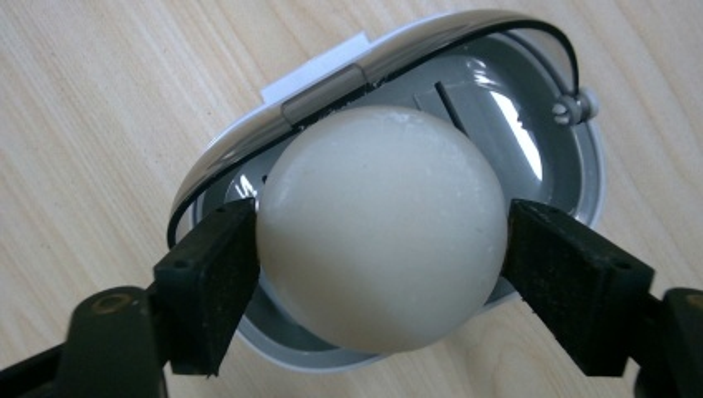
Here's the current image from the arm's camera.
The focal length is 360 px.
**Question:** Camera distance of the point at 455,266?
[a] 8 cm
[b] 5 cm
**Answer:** a

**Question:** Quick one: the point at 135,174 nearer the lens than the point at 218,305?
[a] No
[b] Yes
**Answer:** a

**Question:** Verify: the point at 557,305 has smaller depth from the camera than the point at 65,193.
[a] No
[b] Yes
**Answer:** b

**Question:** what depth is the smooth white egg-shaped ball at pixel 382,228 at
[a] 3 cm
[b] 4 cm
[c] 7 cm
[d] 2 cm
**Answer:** c

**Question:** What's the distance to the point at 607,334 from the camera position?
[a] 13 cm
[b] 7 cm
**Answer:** b

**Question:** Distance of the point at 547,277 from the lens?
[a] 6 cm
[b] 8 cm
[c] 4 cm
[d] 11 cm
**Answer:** b

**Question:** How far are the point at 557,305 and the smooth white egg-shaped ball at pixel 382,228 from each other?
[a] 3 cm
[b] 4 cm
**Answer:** b

